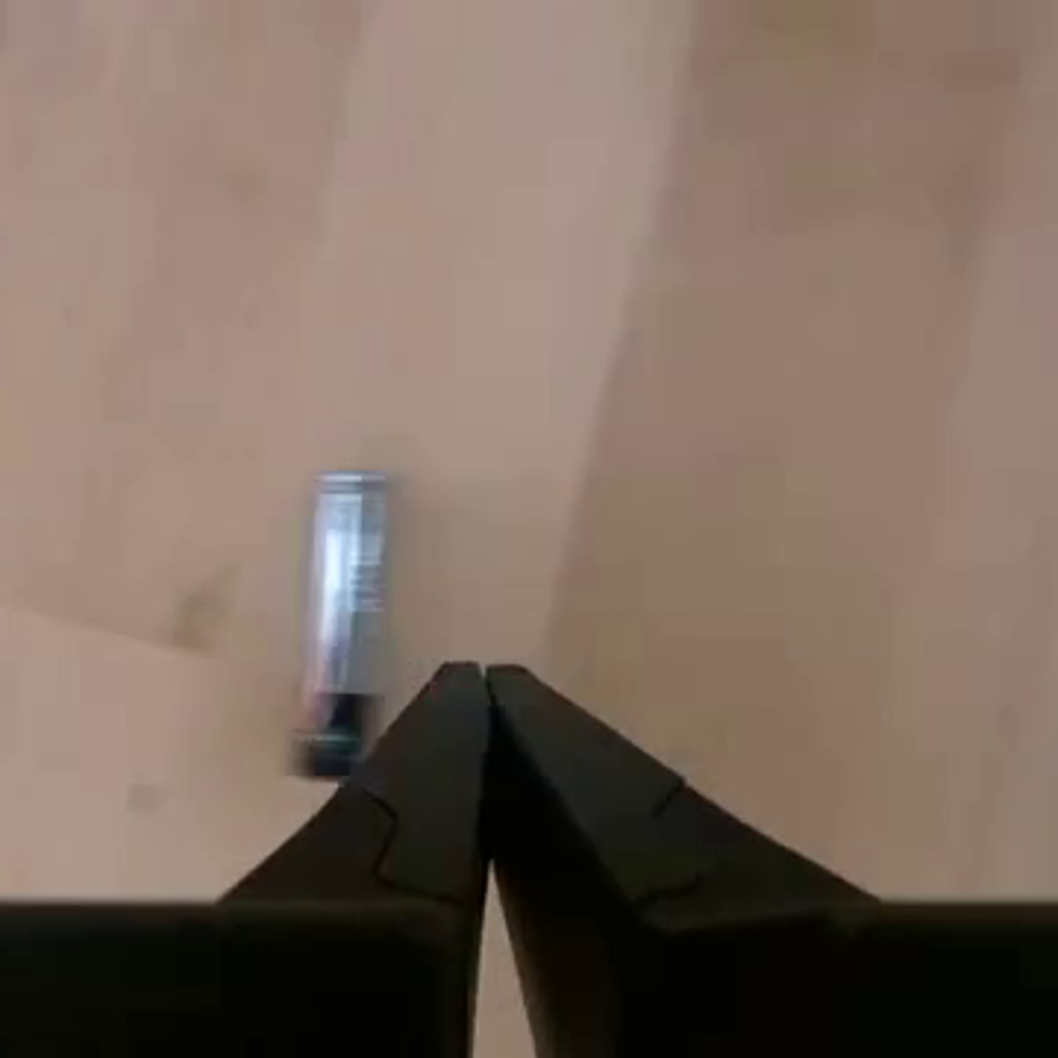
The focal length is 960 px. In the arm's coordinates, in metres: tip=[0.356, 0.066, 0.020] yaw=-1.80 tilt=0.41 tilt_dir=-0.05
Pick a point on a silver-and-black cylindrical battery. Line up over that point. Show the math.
Silver-and-black cylindrical battery: pixel (345, 645)
Going straight down, the gripper lands at: (502, 683)
Error right in the picture ≈ -0.022 m
Error up in the picture ≈ 0.005 m
Picture right, in the arm's axes = (cos(yaw), sin(yaw)) = (cos(-1.80), sin(-1.80)) = (-0.227, -0.974)
Picture up, in the arm's axes = (-sin(yaw), cos(yaw)) = (0.974, -0.227)
Move = error right × picture right + error up × picture up = -0.022 × (-0.227, -0.974) + 0.005 × (0.974, -0.227) = (0.010, 0.020) m
New position = tip + move = (0.356, 0.066) + (0.010, 0.020) = (0.366, 0.086) m
Distance to move = √(0.010² + 0.020²) = 0.022 m
Already lined up (within 0.02 m)? 0.022 ≥ 0.02, so no
